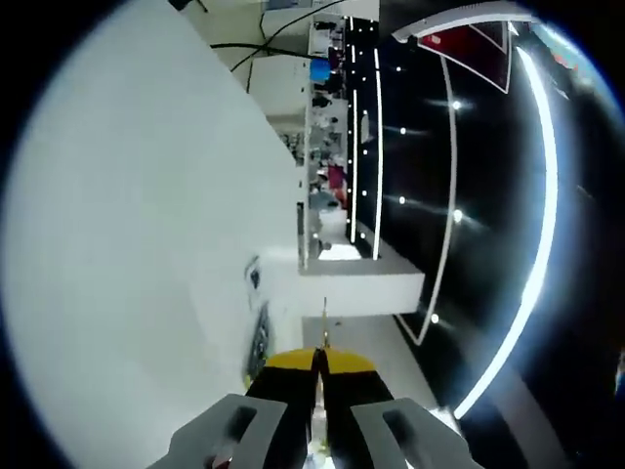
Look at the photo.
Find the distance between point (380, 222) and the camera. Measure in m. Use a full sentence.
The range from the camera to point (380, 222) is 4.72 meters.
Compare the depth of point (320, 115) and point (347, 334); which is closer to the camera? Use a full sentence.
Weighing point (320, 115) against point (347, 334) for camera distance, the nearer is point (347, 334).
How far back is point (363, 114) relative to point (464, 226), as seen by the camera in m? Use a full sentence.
The additional distance from the camera to point (363, 114), beyond point (464, 226), is 2.67 meters.
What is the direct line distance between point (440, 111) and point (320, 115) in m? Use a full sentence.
Point (320, 115) lies at a distance from point (440, 111) of about 3.48 meters.
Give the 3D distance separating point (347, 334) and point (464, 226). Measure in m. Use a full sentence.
In the real scene, point (347, 334) and point (464, 226) are separated by 2.54 meters, point to point.
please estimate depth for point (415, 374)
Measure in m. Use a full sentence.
The z-distance from the camera to point (415, 374) is 2.58 meters.
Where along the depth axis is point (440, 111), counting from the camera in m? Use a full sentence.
Point (440, 111) is at a depth of 2.25 meters.
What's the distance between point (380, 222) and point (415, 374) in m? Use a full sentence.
A straight line from point (380, 222) to point (415, 374) would be 3.39 meters long.
